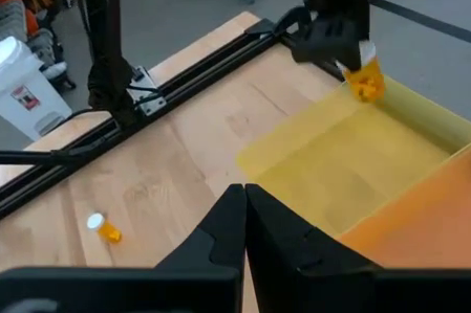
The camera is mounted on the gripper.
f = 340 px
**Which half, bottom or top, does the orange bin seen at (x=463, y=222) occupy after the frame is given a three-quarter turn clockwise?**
top

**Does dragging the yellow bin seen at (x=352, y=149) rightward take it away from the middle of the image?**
yes

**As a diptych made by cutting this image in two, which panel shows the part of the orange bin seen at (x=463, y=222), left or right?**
right

